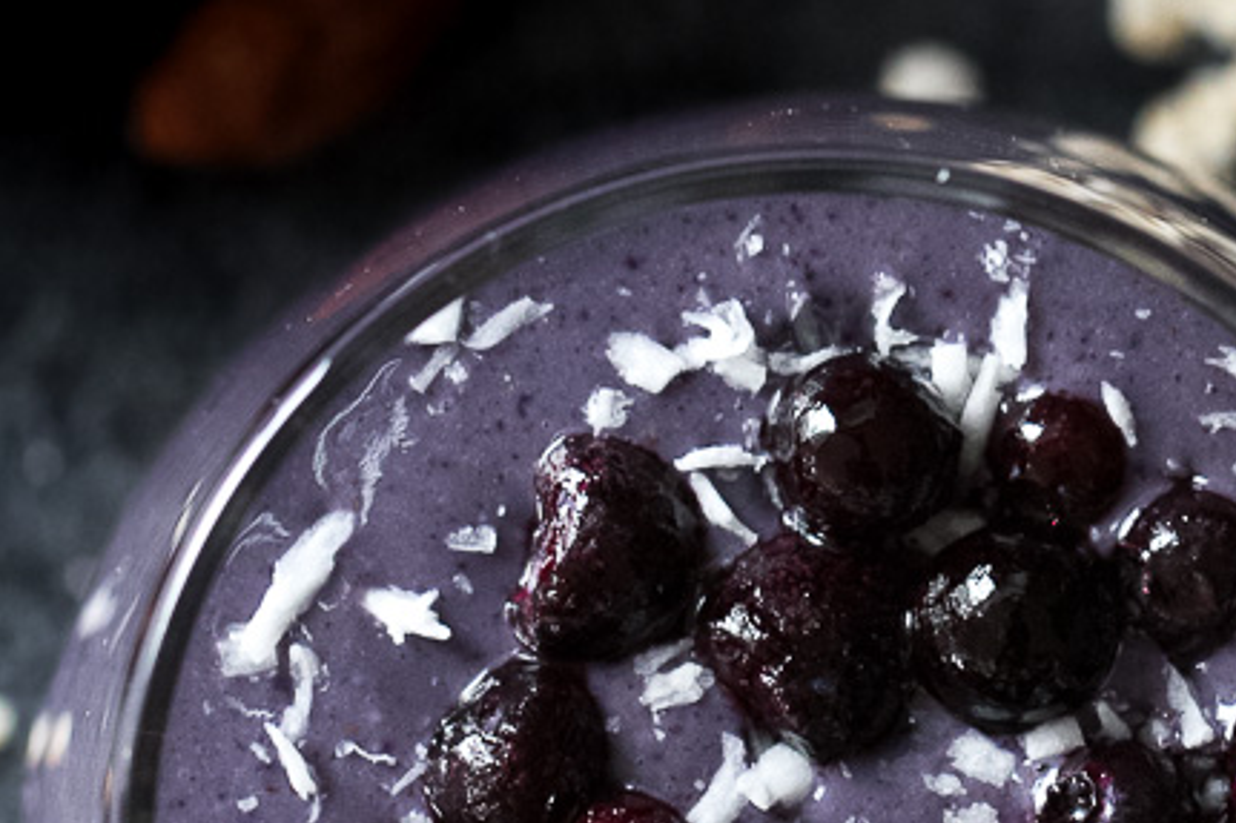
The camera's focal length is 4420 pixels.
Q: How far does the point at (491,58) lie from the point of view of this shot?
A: 287 millimeters
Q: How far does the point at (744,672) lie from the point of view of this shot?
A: 211 millimeters
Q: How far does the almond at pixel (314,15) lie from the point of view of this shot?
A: 277 millimeters
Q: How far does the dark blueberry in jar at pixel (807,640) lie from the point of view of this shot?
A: 210 millimeters
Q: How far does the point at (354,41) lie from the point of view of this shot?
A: 277 millimeters
